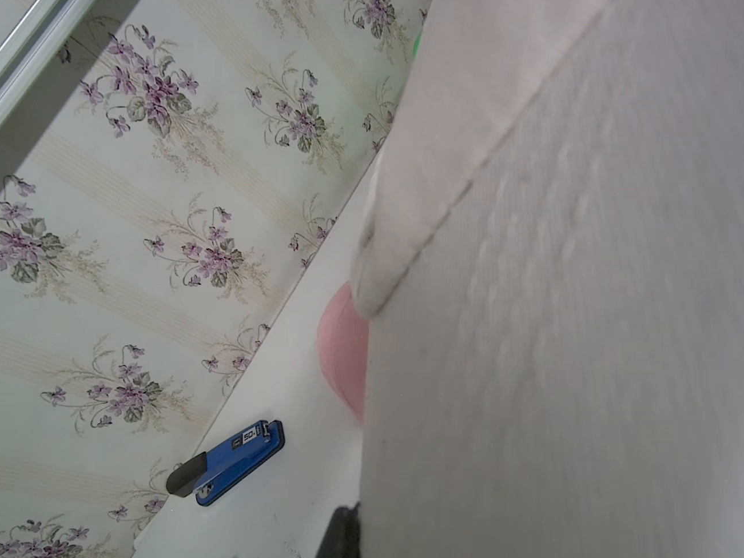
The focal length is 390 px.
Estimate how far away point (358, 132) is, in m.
0.654
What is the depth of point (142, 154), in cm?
46.9
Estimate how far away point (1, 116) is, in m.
0.349
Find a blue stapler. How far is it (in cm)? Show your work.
Pixel: (207, 475)
Edges: (178, 496), (282, 426)
Span in the image = √((282 − 178)² + (496 − 426)²) = 125 px
True span ≈ 15.2 cm
Distance = focal length × true span / span in the image = 390 × 15.2 / 125 = 47.4 cm
